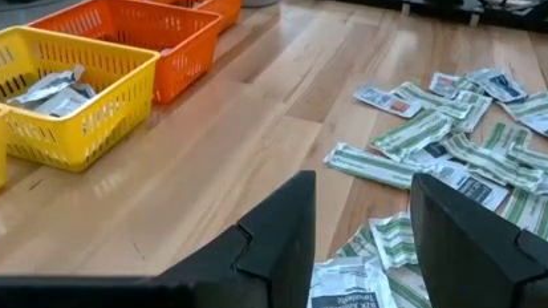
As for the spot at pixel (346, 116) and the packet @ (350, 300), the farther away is the spot at pixel (346, 116).
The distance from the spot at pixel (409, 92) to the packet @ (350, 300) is 27.1 cm.
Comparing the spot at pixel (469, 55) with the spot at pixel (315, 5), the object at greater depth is the spot at pixel (315, 5).
